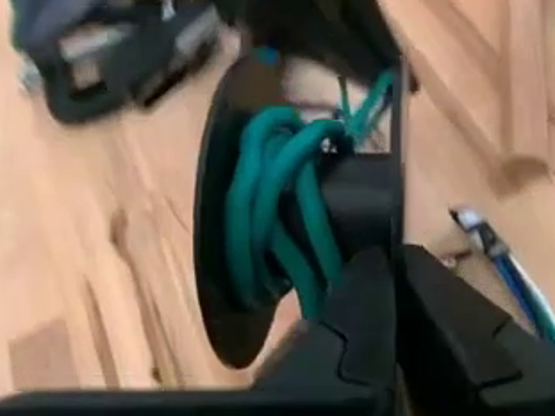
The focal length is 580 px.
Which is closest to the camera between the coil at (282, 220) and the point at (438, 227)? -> coil at (282, 220)
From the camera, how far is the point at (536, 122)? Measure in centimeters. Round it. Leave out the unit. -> 33
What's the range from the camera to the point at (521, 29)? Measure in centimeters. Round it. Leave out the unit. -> 36
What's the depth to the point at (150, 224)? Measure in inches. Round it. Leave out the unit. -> 17
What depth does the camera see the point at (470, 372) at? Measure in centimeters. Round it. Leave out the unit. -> 6
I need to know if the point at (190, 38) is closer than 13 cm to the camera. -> No
